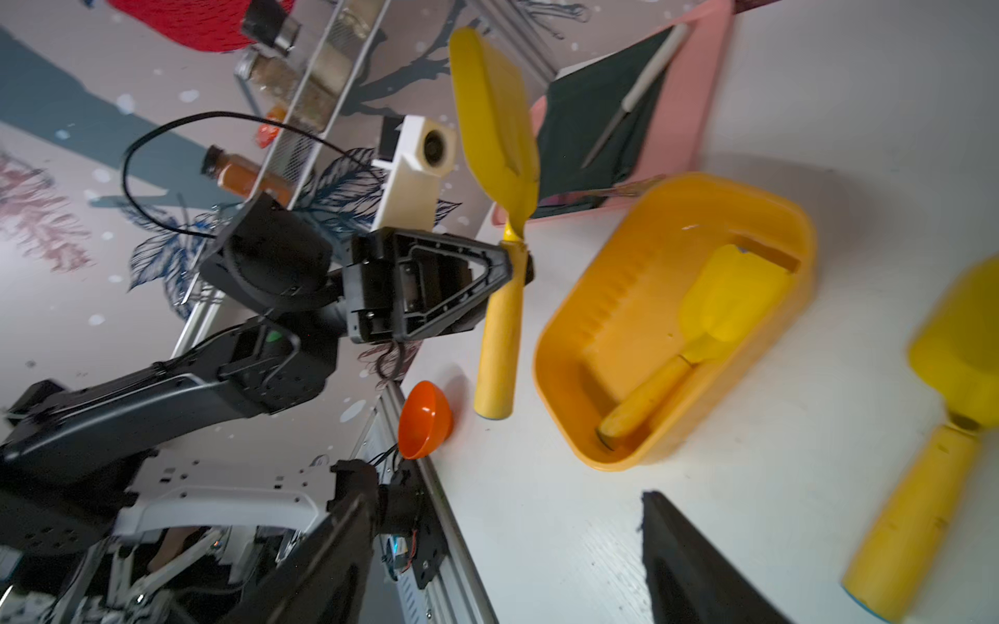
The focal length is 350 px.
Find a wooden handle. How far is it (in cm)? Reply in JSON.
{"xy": [501, 339], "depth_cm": 19.2}
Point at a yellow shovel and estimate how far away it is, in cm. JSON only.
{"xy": [490, 98], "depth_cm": 16.7}
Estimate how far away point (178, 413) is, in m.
0.270
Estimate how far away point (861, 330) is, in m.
0.244
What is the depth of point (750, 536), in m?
0.248
